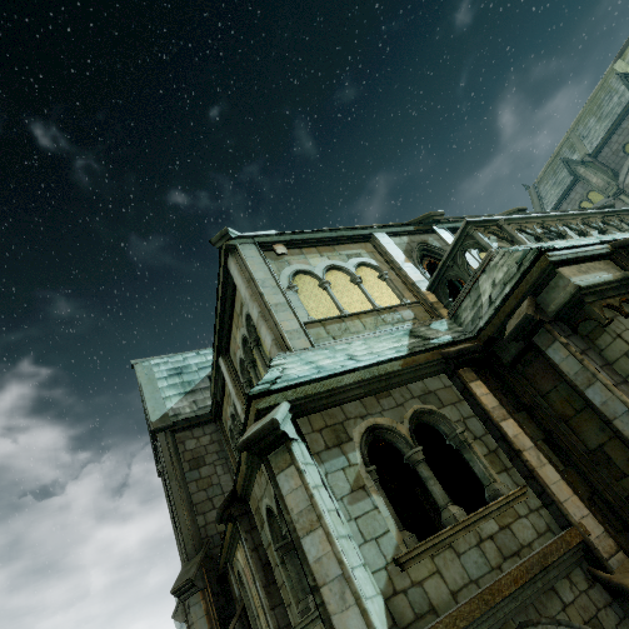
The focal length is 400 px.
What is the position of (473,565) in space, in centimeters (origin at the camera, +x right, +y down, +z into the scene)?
(216, 342, 525)

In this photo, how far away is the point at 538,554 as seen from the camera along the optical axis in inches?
209

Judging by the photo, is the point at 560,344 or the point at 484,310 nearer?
the point at 560,344

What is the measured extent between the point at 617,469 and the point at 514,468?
164cm

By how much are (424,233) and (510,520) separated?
384 inches

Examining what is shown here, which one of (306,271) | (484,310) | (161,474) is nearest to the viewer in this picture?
(484,310)

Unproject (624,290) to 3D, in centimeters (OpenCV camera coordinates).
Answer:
(559, -43, 706)

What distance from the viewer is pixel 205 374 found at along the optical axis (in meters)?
19.4

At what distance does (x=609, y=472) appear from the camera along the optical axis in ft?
21.2

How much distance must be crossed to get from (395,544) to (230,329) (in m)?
8.63

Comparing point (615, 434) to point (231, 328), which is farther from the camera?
point (231, 328)

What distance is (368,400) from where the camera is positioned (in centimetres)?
682

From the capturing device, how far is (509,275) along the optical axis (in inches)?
299

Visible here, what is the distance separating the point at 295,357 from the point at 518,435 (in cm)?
427

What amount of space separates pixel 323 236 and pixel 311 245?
18.1 inches

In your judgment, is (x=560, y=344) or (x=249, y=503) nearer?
(x=560, y=344)

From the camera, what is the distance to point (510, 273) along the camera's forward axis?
7584 millimetres

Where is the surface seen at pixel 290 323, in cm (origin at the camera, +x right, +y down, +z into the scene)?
(-53, 20, 903)

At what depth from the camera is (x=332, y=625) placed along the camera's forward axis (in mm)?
4409

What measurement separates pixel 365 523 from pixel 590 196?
45.8m

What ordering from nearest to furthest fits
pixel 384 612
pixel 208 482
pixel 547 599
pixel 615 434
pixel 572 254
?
pixel 384 612
pixel 547 599
pixel 615 434
pixel 572 254
pixel 208 482

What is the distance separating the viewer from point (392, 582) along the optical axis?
193 inches

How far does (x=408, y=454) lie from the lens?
6.38 meters
